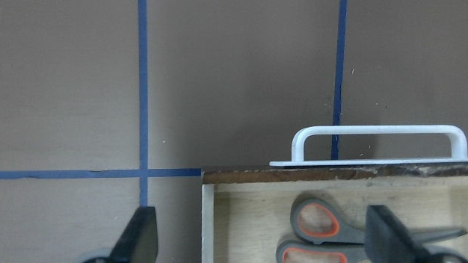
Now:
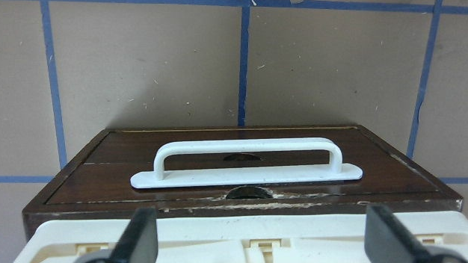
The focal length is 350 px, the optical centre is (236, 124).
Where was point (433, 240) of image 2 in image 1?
out of view
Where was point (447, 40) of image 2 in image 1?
out of view
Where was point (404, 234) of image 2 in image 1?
on the gripper
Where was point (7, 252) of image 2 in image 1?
out of view
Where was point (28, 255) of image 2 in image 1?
out of view
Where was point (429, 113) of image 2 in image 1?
out of view
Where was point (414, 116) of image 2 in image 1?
out of view
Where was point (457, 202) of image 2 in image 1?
out of view
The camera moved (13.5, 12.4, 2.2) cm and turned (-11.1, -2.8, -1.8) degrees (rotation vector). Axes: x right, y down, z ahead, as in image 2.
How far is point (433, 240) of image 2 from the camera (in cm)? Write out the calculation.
In image 1: out of view, so can't triangulate
Depth ≈ 25.3 cm
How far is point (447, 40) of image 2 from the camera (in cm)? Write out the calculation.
In image 1: out of view, so can't triangulate
Depth ≈ 45.4 cm
